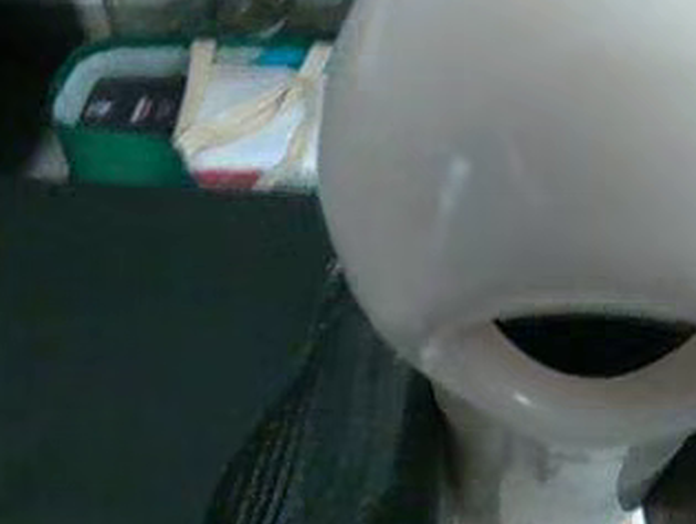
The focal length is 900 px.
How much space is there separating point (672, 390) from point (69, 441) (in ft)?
1.449

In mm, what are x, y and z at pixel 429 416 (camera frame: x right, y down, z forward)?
(6, 12, 69)

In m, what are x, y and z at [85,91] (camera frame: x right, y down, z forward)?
(-0.264, -0.173, 0.951)

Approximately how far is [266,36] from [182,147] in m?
0.181

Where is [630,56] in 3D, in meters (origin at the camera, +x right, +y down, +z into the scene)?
(0.018, -0.013, 0.055)

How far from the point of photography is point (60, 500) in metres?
0.443

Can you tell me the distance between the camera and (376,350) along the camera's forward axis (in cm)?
7.2

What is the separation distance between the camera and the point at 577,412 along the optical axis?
0.061m

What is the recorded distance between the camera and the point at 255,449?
0.069m

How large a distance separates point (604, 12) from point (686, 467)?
0.039 metres

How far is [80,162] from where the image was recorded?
882mm

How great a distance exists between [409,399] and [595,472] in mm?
17

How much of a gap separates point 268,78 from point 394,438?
2.932 feet

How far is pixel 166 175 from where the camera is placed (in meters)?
0.870

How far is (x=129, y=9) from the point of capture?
107.9cm

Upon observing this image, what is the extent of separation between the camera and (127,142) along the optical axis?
860mm

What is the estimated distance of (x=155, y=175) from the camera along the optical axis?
871 mm
